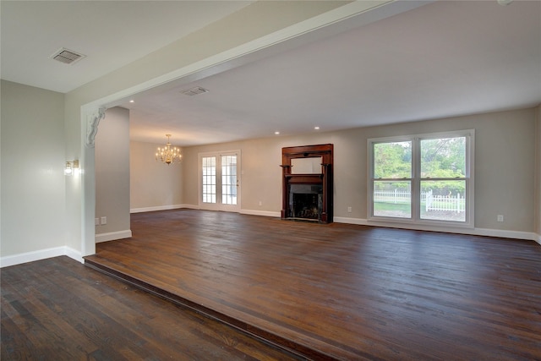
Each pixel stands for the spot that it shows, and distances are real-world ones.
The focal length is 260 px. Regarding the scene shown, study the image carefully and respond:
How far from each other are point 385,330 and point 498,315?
107 cm

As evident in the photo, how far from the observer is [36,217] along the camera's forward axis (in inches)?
155

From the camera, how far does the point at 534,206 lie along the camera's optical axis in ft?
16.0

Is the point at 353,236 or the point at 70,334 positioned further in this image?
the point at 353,236

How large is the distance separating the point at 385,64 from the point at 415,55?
0.31 metres

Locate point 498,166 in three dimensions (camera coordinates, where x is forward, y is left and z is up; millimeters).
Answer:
(5176, -4478, 282)

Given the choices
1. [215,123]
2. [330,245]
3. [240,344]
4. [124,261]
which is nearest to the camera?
[240,344]

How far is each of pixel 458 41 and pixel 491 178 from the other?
3.97 m

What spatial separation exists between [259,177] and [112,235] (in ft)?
15.2

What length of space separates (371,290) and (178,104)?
4024mm

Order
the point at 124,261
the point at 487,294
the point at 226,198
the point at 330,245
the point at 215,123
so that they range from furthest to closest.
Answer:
1. the point at 226,198
2. the point at 215,123
3. the point at 330,245
4. the point at 124,261
5. the point at 487,294

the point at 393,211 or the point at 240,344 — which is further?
the point at 393,211

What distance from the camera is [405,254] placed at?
13.3ft

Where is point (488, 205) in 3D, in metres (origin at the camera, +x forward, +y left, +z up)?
(5.28, -4.36, -0.51)

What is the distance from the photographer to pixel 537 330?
2.03m

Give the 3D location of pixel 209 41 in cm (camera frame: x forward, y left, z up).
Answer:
(235, 55, 124)

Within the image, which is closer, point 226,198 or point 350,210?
point 350,210

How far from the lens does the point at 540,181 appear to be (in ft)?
15.2

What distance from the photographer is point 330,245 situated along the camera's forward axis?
4.59 metres

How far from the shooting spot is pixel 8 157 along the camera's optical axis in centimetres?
369

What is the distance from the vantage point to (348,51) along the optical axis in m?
2.69

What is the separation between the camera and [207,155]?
999cm

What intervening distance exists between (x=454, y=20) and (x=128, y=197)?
213 inches
